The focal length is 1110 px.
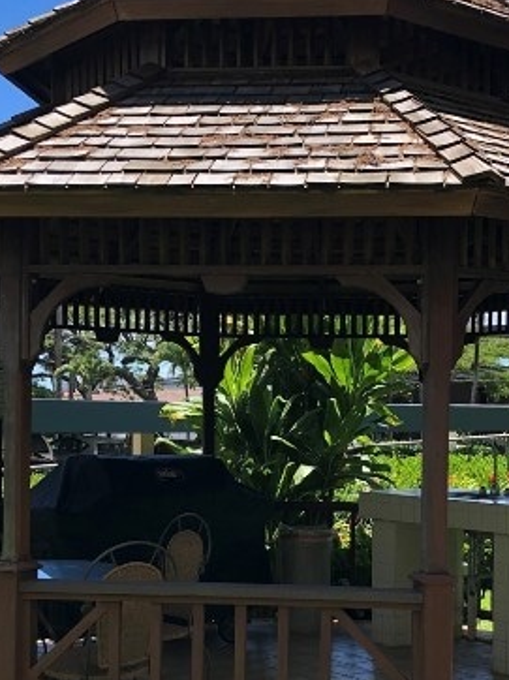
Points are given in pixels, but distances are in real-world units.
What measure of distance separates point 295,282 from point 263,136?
3.81 m

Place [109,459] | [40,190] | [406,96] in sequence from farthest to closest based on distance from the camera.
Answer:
[109,459] > [406,96] > [40,190]

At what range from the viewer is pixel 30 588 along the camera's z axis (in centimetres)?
518

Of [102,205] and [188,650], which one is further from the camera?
[188,650]

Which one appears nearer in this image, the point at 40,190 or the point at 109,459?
the point at 40,190

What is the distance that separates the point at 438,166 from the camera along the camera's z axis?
15.6 feet

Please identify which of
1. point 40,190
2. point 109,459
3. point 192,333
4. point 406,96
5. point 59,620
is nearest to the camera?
point 40,190

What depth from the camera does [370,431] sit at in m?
10.4

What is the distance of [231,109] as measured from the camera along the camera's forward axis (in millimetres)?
5796

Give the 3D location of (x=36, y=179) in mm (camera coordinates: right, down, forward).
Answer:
(-936, -685, 4904)

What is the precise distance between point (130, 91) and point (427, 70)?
5.74 feet

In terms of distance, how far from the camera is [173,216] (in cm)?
484

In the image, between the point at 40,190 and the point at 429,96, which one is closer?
the point at 40,190

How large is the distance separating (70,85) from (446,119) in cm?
263

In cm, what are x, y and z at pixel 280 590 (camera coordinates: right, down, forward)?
(12, 115, 499)

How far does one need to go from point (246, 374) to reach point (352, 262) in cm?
547

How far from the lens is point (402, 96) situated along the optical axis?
5701mm

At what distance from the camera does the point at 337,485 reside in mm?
10040

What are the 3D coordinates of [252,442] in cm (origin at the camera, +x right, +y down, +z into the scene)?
(-2, 94, 1014)

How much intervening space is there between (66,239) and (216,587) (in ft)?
5.80

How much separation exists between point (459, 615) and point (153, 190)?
533 centimetres

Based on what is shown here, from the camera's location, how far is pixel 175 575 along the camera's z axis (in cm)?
658

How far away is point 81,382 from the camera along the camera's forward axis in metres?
76.0
